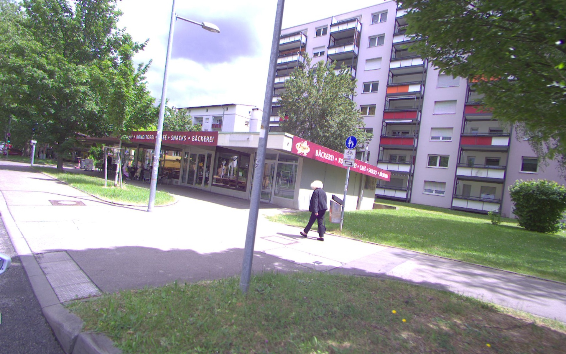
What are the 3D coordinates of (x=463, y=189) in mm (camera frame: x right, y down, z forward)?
(18025, 472, 29232)

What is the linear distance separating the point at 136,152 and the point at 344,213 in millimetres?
25401

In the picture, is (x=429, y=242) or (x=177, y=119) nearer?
(x=429, y=242)

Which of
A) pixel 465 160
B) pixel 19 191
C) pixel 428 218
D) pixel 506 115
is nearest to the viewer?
pixel 506 115

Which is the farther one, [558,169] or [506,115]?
[558,169]

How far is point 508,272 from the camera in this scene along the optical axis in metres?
6.35

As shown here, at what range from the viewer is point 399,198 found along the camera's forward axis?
31268 millimetres

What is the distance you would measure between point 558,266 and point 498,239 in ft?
14.2

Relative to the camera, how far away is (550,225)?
16.1 m

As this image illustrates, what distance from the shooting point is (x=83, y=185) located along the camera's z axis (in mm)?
13318

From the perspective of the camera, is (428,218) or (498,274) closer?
(498,274)

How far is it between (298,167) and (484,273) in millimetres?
10354

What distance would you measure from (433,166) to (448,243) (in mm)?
24737

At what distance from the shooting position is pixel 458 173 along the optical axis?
26.9 m

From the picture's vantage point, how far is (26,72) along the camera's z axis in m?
17.8

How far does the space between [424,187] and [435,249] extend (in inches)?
1012

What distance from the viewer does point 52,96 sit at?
19920 mm

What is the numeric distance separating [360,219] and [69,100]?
18945mm

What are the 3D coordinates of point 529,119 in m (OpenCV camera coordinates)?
(2.10, -0.54, 2.49)

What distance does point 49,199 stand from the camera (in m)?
8.87

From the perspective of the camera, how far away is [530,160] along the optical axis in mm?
25275

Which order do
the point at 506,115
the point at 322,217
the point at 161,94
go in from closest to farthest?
the point at 506,115 < the point at 322,217 < the point at 161,94

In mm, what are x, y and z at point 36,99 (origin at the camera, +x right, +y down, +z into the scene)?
(-15956, -5303, 18744)
